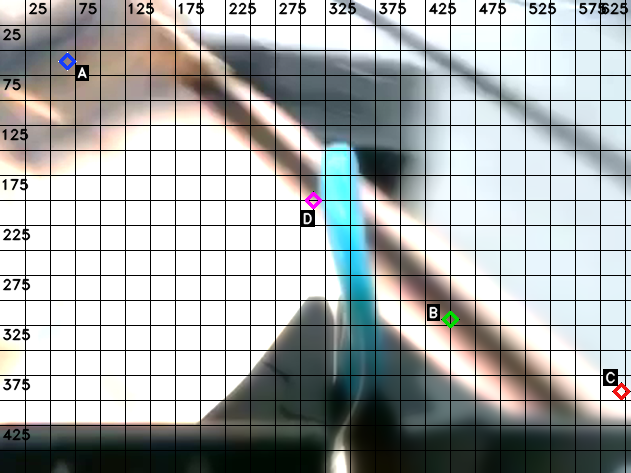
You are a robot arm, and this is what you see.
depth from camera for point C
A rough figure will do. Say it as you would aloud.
Forty-nine inches
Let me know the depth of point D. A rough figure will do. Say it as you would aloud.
Eighteen inches
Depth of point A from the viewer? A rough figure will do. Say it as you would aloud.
Twenty inches
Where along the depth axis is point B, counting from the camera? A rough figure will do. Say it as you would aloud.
Fifteen inches
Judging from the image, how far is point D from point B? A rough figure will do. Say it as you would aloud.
Six inches
